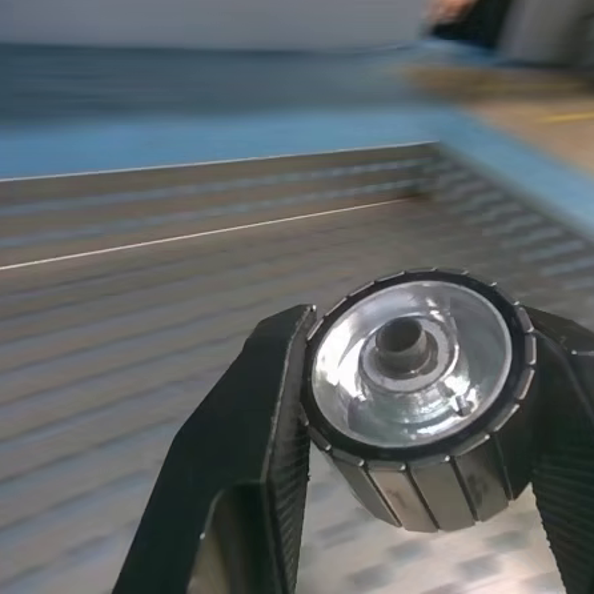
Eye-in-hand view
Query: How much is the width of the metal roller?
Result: 34 mm
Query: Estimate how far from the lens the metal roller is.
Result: 78 mm
